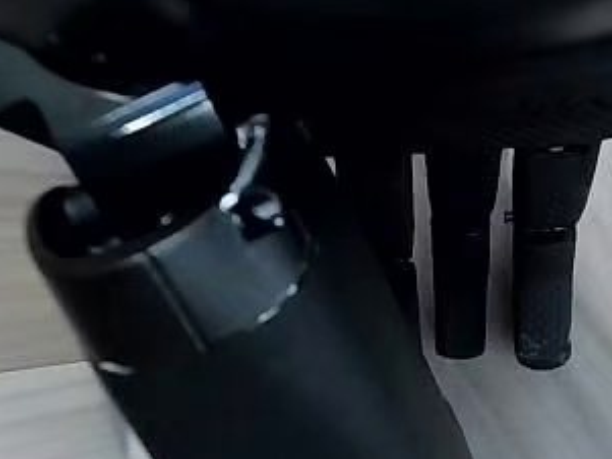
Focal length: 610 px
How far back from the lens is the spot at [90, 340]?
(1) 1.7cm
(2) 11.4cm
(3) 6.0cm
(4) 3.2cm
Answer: (3)
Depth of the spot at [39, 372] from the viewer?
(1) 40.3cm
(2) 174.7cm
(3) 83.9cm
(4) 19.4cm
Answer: (1)
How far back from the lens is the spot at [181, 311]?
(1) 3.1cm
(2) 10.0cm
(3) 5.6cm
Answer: (3)
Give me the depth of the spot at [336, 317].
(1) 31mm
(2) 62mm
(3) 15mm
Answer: (2)
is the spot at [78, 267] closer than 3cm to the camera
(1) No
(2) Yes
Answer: (1)
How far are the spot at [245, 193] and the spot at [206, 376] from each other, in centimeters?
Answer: 1.7cm
